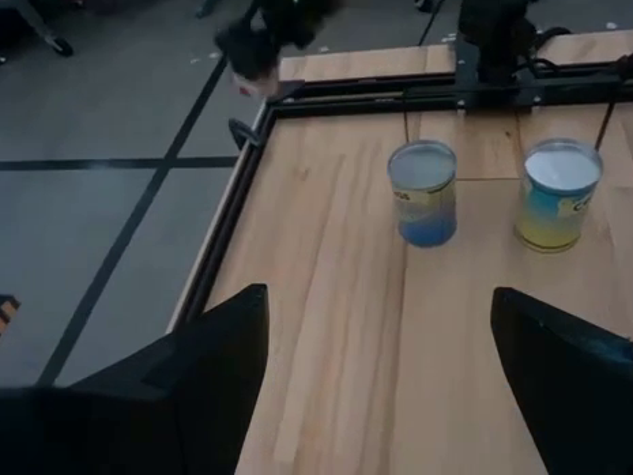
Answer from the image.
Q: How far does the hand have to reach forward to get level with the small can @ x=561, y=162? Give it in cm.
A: 31.6cm along the approach axis.
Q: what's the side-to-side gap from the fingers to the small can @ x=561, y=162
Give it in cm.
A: It comes to 18.6cm to the right.
